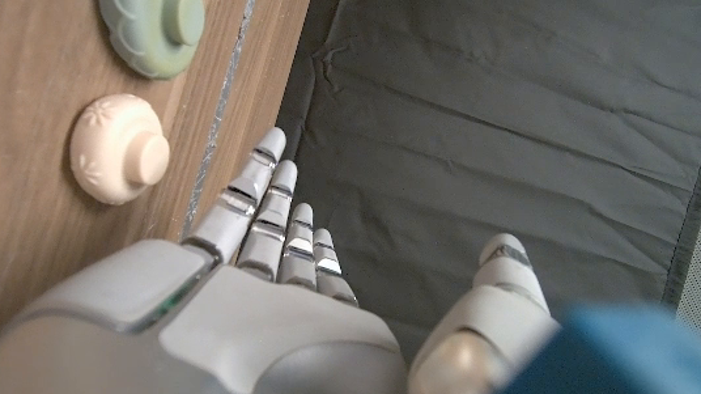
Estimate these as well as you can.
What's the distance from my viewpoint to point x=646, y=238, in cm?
58.9 cm.
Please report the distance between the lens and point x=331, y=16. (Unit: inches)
21.9 in.
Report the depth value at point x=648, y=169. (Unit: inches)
23.4 in.
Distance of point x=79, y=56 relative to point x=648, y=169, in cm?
82.2 cm.
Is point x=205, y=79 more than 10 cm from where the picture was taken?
Yes.
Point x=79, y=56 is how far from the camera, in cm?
11.7 cm.
